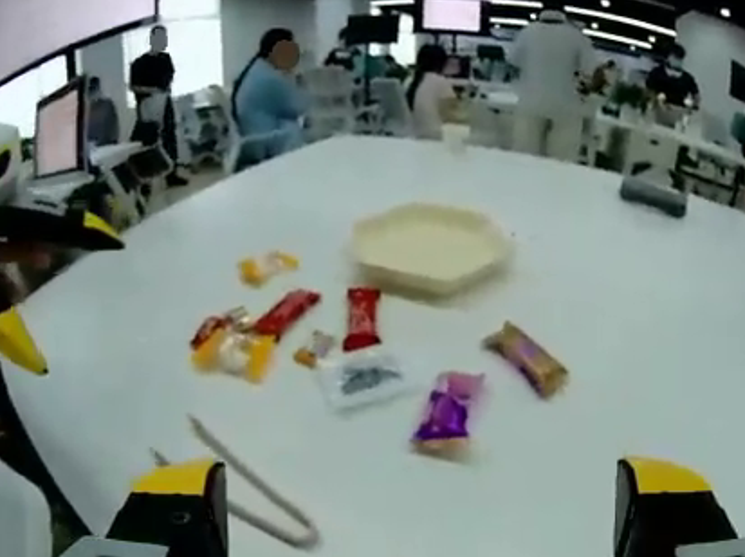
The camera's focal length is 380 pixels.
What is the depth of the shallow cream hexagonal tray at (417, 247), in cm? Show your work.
True size ~ 20.7 cm
Edges: (352, 235), (505, 261)
Apparent size = sqrt((505 - 352)**2 + (261 - 235)**2) = 155 px
Depth = focal length * true size / apparent size = 380 * 20.7 / 155 = 50.7 cm
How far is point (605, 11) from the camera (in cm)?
448.4
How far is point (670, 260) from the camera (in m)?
0.54
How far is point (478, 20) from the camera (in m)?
2.44
